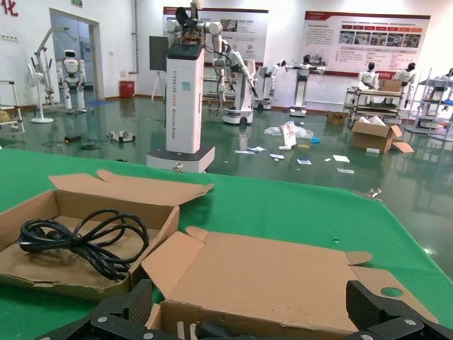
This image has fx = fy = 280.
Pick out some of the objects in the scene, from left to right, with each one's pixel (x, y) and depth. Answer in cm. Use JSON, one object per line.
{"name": "metal cart", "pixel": [17, 127], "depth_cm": 420.2}
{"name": "coiled black cable", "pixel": [35, 235], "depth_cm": 39.8}
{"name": "white standing fan", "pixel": [35, 78], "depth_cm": 477.0}
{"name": "white humanoid robot", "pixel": [71, 70], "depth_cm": 521.4}
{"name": "red box", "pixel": [127, 88], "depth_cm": 667.3}
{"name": "open brown cardboard box", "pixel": [156, 202], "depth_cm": 51.7}
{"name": "white humanoid robot", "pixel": [184, 150], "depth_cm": 266.9}
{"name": "white humanoid robot", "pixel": [241, 112], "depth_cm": 525.2}
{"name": "wall poster board", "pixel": [245, 30], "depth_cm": 606.2}
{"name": "open brown cardboard box", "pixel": [257, 287], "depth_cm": 34.6}
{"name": "white humanoid robot", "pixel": [265, 95], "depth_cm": 627.6}
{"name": "white humanoid robot", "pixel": [299, 108], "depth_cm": 618.6}
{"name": "clear plastic bag", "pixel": [300, 132], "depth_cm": 485.4}
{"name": "wall poster board", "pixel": [345, 44], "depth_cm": 582.8}
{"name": "open brown cardboard box", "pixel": [365, 136], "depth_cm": 436.7}
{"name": "white humanoid robot", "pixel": [368, 79], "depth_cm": 535.5}
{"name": "white humanoid robot", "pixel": [407, 76], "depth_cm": 514.3}

